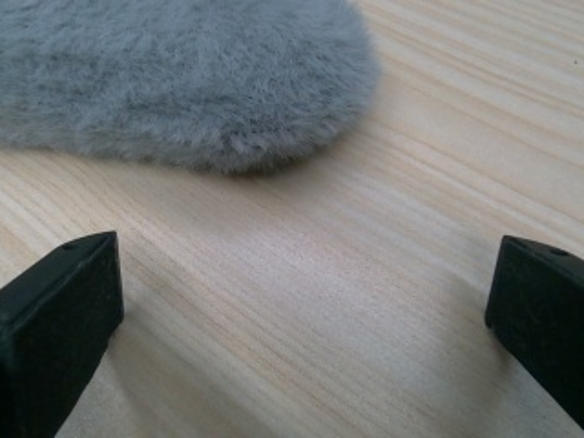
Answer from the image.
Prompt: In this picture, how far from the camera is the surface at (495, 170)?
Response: 126 mm.

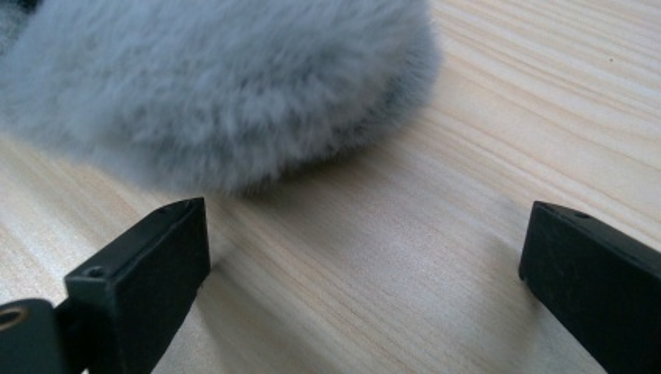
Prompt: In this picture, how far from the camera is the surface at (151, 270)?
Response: 62 mm.

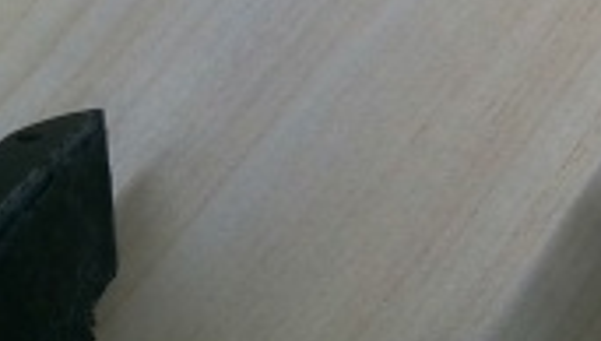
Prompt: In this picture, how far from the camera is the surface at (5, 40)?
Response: 117 mm.

